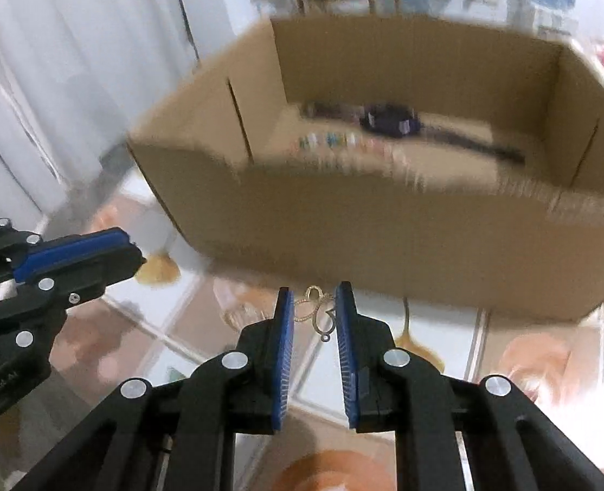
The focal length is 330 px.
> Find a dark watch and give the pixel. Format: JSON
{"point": [392, 123]}
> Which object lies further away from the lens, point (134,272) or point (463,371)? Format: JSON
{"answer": "point (463,371)"}
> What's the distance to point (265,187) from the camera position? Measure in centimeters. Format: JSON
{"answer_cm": 15.4}
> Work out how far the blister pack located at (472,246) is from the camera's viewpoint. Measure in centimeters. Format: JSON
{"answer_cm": null}
